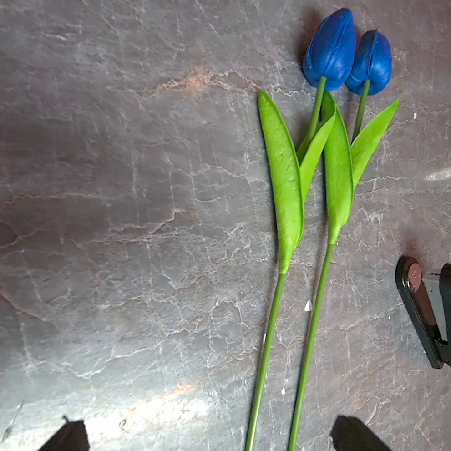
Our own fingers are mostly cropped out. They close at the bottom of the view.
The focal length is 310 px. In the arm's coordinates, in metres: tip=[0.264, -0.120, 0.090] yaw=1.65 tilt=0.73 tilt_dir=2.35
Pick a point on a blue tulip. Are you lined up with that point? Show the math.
Blue tulip: pixel (328, 58)
Spot straight below the gripper: (126, 359)
Error right in the image ≈ 0.133 m
Error up in the image ≈ 0.175 m
Image right, in the arm's axes = (cos(yaw), sin(yaw)) = (cos(1.65), sin(1.65)) = (-0.079, 0.997)
Image up, in the arm's axes = (-sin(yaw), cos(yaw)) = (-0.997, -0.079)
Move = error right * image right + error up * image up = 0.133 * (-0.079, 0.997) + 0.175 * (-0.997, -0.079) = (-0.185, 0.119) m
Goal = tip + move = (0.264, -0.120) + (-0.185, 0.119) = (0.079, -0.001) m
Distance to move = sqrt((-0.185)^2 + 0.119^2) = 0.220 m
Lined up (within 0.02 m)? 0.220 >= 0.02, so no
